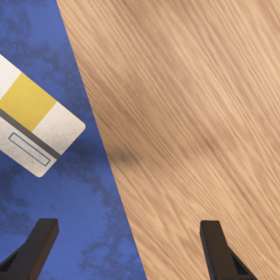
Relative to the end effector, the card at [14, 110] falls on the left.
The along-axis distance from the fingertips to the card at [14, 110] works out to 0.070 metres.
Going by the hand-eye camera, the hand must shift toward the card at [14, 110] up.
